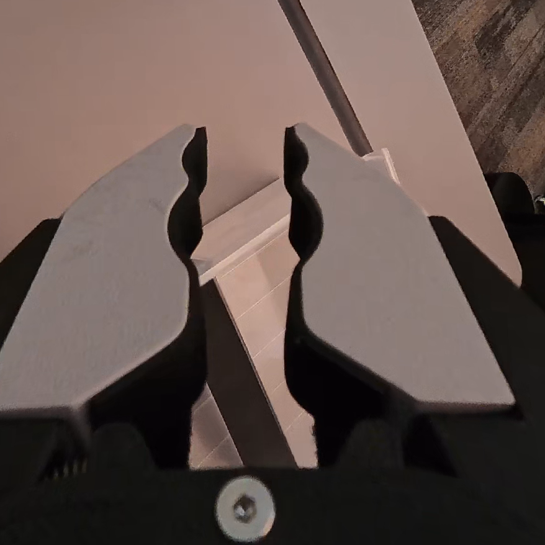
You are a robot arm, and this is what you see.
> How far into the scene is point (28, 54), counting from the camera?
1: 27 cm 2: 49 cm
1
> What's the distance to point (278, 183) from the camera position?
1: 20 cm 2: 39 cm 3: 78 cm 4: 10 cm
2
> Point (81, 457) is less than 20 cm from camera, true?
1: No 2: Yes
2
